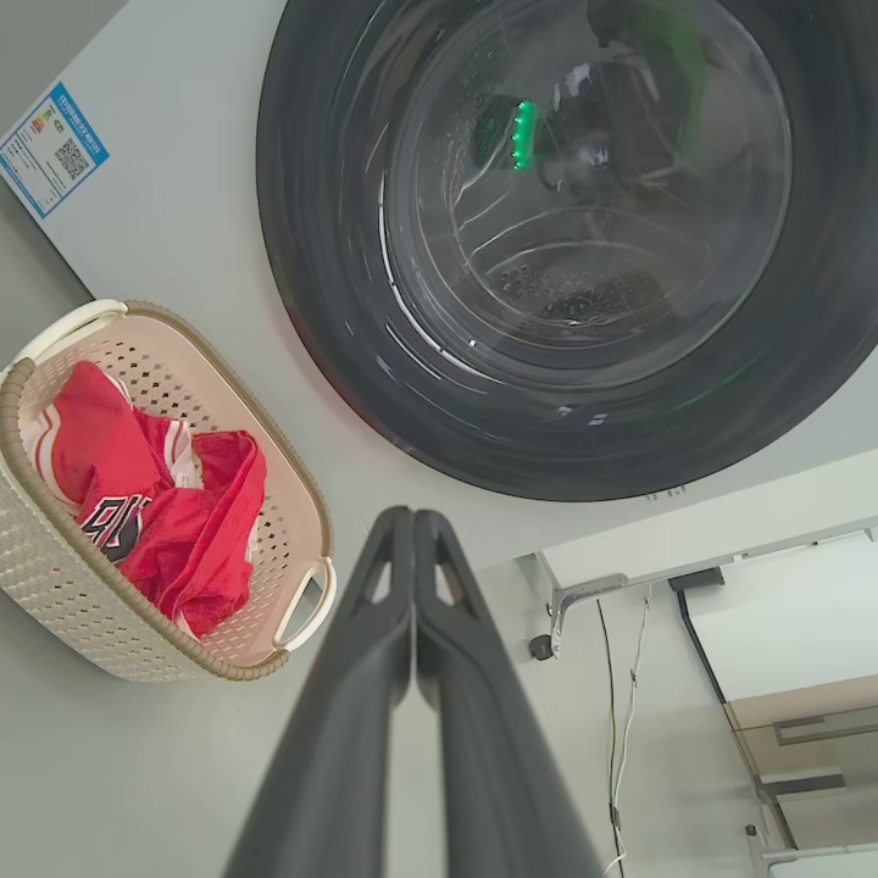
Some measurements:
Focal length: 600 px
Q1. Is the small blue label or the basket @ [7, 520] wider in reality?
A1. The basket.

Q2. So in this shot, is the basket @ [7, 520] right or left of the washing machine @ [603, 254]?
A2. Left.

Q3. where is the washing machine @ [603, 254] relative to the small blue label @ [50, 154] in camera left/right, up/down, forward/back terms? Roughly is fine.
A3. Right: 0.48 m, down: 0.10 m, back: 0.01 m.

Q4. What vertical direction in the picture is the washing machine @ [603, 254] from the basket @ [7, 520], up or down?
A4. Up.

